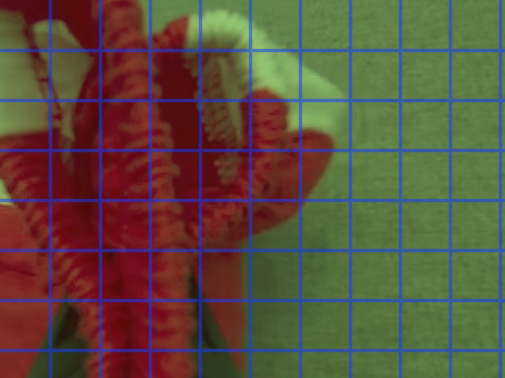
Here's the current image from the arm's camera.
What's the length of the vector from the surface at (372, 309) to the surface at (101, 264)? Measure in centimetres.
About 9.7 cm, straight-line.
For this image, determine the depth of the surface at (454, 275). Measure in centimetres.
Its depth is about 15.8 cm.
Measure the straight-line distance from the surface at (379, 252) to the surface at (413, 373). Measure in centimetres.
I get 3.5 cm.
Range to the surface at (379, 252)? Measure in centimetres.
Roughly 16.4 cm.
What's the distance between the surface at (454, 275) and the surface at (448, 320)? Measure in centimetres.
It comes to 1.3 cm.
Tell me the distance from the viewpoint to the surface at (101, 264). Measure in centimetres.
7.7 cm or so.
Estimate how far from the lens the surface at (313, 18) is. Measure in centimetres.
23.2 cm from the camera.
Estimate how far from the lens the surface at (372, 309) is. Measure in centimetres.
15.5 cm.
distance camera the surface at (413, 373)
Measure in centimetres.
Roughly 14.4 cm from the viewpoint.
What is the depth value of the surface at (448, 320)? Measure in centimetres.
Around 15.1 cm.
